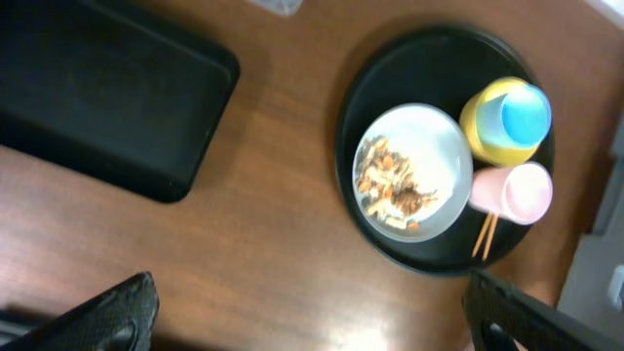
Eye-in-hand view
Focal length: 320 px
Would packing the light blue cup away shrink the tally of items right of the gripper in the camera's view? yes
From the viewpoint of someone looking back toward the camera, is the black tray at (118, 83) on their right or left? right
If you push the light blue cup sideways from its right side, as seen from the camera, does it move away from the gripper or toward the gripper? toward the gripper
